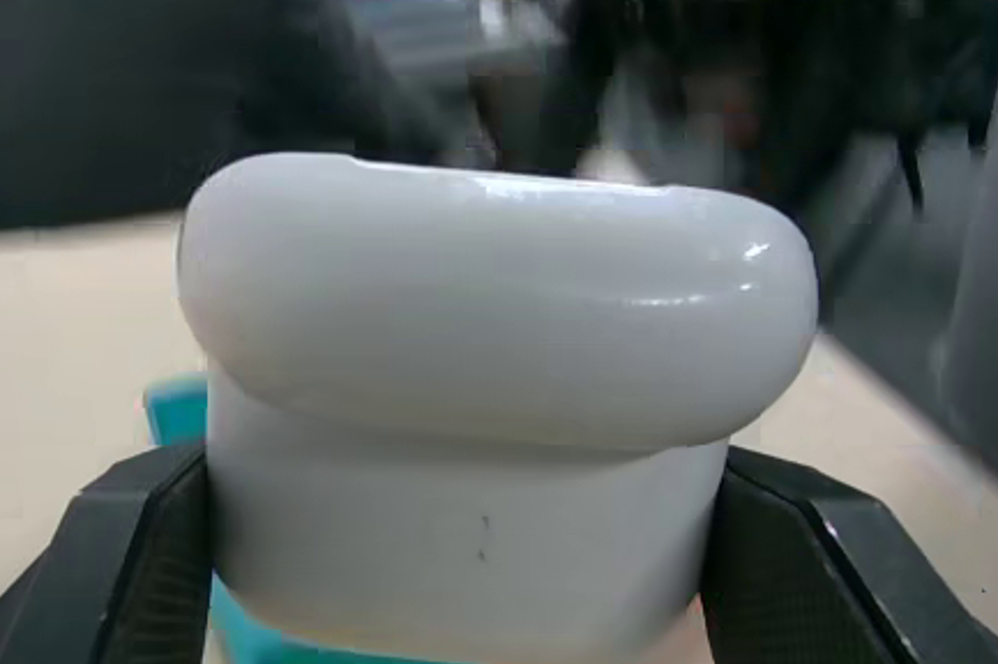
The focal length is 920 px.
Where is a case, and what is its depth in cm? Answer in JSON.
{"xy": [494, 411], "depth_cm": 7.7}
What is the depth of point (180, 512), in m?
0.083
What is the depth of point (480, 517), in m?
0.084
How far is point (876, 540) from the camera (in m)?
0.072
